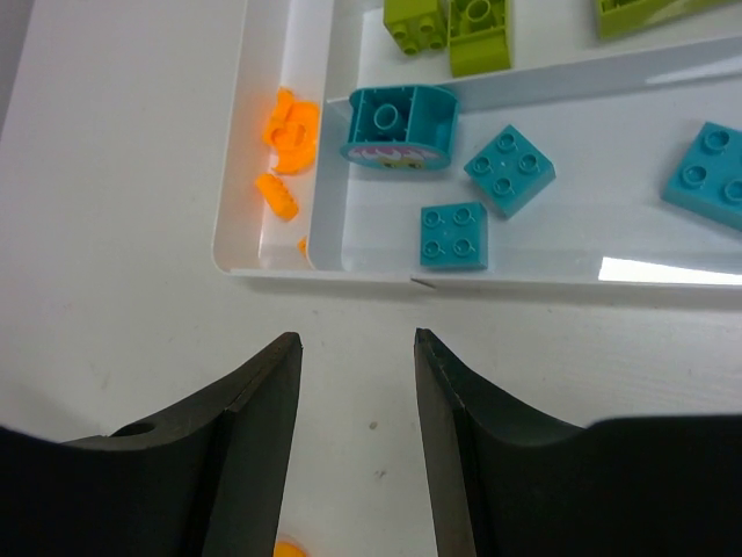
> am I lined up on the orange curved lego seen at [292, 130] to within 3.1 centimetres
nope
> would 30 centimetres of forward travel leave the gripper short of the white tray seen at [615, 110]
nope
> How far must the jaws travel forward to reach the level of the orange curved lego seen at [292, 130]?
19.3 centimetres
